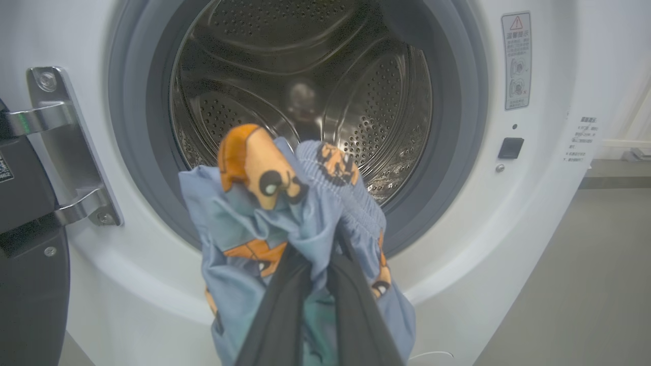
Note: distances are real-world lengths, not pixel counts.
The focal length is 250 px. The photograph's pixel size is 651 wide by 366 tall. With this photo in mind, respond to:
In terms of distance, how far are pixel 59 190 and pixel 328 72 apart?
482 mm

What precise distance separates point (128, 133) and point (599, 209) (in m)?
1.792

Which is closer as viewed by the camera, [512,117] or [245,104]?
[512,117]

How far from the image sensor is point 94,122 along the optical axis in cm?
19.6

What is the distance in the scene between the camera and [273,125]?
56.8cm

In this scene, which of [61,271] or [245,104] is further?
[245,104]

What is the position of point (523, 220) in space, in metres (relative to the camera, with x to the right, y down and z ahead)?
(0.213, 0.026, 0.262)

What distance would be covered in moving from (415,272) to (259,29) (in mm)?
514

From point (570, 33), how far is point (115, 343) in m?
0.559

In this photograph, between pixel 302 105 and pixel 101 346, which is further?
pixel 302 105

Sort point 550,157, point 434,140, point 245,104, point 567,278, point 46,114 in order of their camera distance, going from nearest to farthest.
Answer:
point 46,114 → point 550,157 → point 434,140 → point 245,104 → point 567,278

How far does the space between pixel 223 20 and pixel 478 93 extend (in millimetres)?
480

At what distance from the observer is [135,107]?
0.635 ft

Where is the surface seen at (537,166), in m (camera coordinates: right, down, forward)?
(0.218, -0.030, 0.248)

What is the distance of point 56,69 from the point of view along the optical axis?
170 mm

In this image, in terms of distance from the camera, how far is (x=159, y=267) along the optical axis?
0.270 metres

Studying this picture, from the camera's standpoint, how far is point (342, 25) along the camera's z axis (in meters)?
0.490

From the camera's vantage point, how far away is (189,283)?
0.931ft

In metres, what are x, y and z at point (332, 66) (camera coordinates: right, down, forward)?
(0.018, -0.276, 0.527)

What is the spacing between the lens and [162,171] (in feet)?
0.739

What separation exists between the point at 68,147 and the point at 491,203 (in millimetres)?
410

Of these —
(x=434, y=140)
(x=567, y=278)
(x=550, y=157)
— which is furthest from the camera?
(x=567, y=278)

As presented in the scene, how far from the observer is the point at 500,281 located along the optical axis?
0.953 feet
